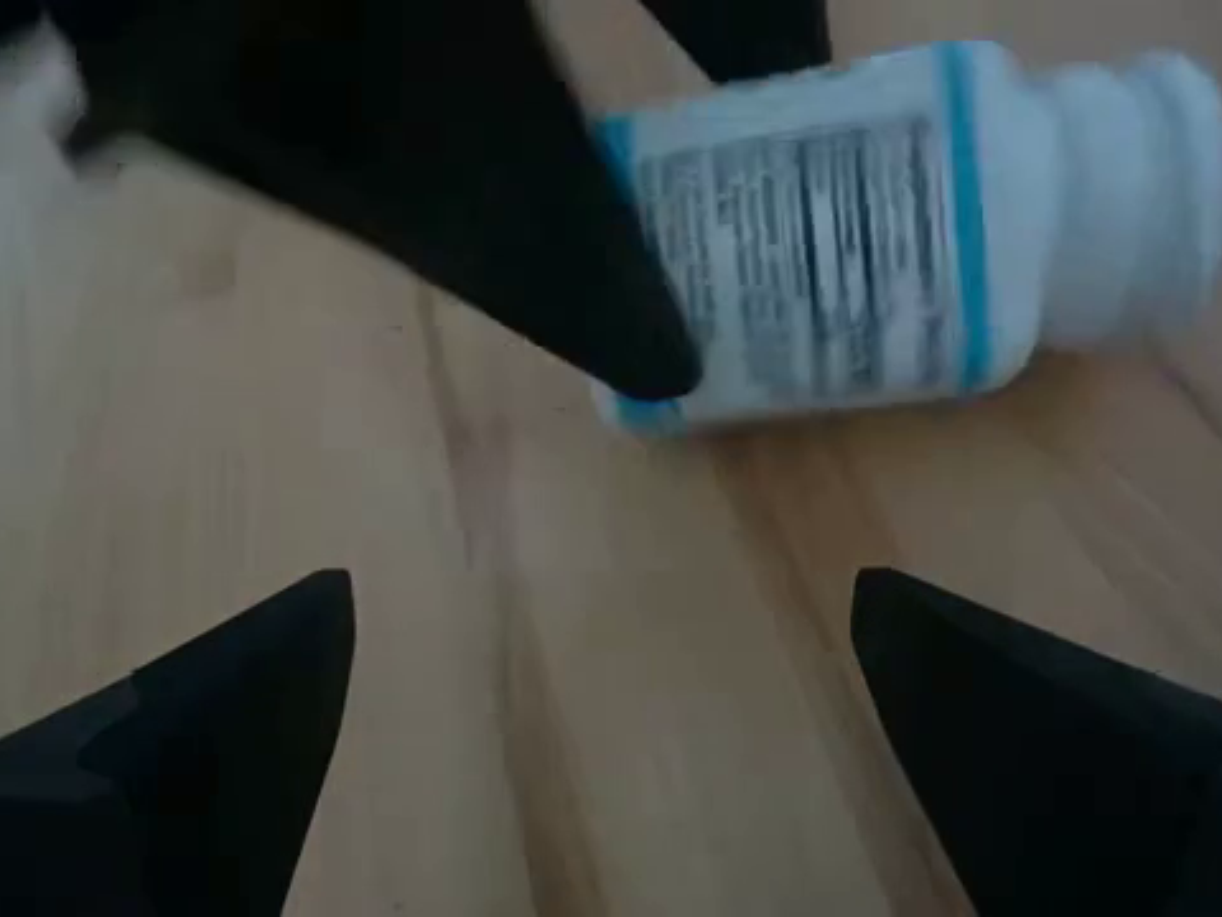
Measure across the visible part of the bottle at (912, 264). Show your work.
Physical size ~ 4.9 cm
Opposite edges: (886, 56), (930, 398)
Size in pixels = sqrt((930 - 886)**2 + (398 - 56)**2) = 345 px
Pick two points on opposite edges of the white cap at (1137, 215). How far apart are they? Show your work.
Physical size ~ 3.9 cm
Opposite edges: (1137, 62), (1137, 332)
Size in pixels = 332 - 62 = 270 px
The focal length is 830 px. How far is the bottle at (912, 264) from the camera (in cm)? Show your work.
Distance = focal length * physical size / size in pixels = 830 * 4.9 / 345 = 11.8 cm
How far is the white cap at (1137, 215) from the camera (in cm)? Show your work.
Distance = focal length * physical size / size in pixels = 830 * 3.9 / 270 = 12.0 cm
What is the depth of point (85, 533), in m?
0.19
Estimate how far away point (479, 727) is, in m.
0.14
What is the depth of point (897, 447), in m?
0.14
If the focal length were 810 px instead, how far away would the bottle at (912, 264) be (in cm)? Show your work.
Distance = focal length * physical size / size in pixels = 810 * 4.9 / 345 = 11.5 cm
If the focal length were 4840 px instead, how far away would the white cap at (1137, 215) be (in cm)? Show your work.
Distance = focal length * physical size / size in pixels = 4840 * 3.9 / 270 = 69.9 cm
